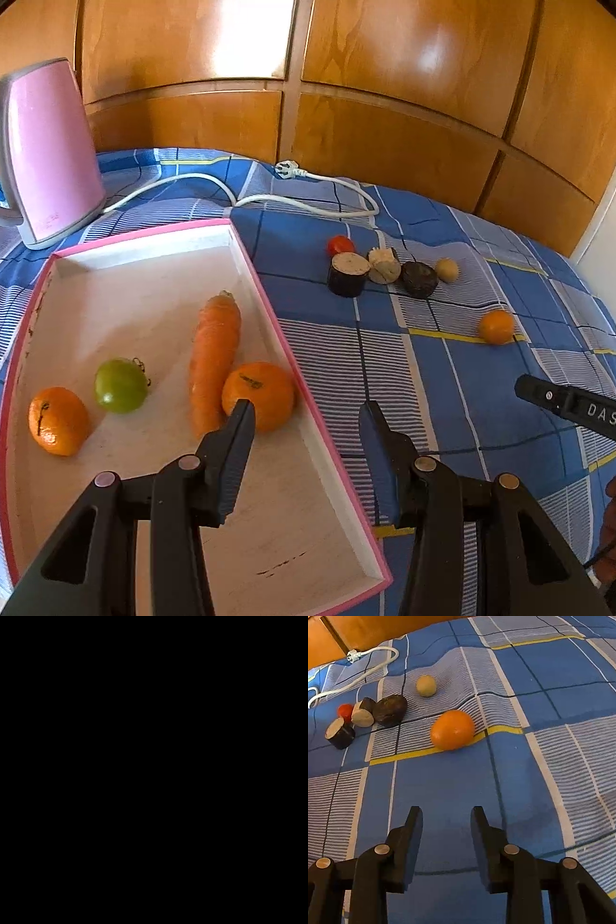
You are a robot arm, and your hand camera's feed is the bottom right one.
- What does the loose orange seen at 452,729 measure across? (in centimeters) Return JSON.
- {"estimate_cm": 4.0}
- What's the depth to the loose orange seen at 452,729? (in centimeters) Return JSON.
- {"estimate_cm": 16.1}
